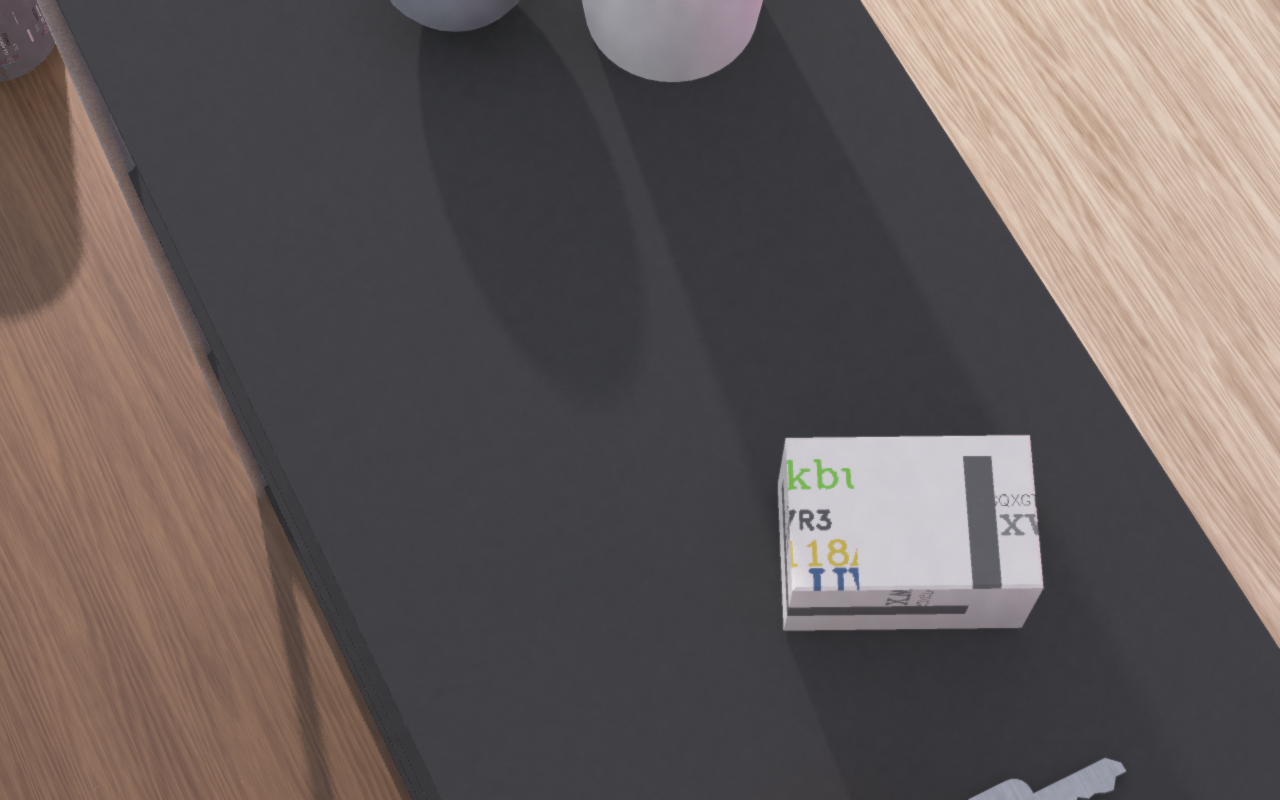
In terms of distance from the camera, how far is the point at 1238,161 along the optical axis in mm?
1932

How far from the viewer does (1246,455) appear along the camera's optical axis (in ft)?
5.984

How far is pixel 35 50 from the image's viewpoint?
118.9 cm

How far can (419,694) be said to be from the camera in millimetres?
559

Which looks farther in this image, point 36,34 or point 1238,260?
point 1238,260

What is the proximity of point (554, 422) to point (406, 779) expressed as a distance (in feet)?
1.609

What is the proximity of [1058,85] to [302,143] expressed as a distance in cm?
143.4

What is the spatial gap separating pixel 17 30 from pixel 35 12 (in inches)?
0.56

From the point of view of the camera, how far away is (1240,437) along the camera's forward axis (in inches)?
72.05

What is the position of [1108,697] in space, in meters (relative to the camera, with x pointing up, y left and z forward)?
(-0.075, -0.118, 0.559)

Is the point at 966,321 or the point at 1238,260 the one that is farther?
the point at 1238,260

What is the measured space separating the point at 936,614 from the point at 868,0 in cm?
150.5

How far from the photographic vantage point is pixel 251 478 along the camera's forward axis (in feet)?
3.554

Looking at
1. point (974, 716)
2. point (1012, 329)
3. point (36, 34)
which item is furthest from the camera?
point (36, 34)

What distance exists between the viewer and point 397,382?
592mm

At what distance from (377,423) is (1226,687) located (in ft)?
0.754

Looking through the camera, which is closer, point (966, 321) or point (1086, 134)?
point (966, 321)

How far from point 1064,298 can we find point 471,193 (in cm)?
132.9

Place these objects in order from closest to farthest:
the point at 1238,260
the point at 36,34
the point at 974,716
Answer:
the point at 974,716 < the point at 36,34 < the point at 1238,260

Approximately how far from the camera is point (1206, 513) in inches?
71.02

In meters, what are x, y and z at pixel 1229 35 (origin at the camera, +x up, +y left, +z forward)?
(0.327, -0.528, 1.982)

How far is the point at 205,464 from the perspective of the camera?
111.5cm

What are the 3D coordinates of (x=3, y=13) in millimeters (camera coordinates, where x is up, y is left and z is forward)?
(200, 330, 1146)
